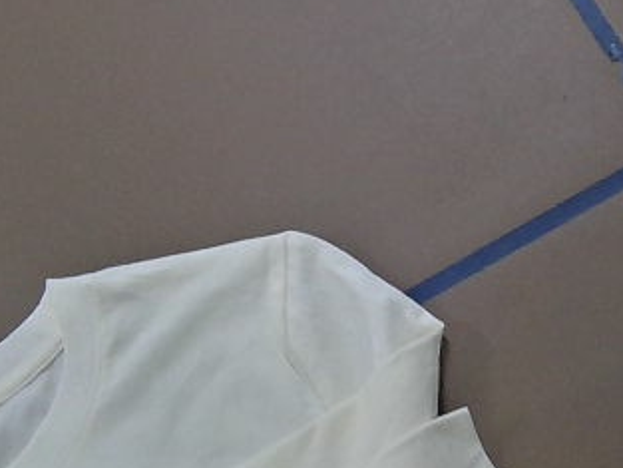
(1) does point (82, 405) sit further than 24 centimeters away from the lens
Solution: Yes.
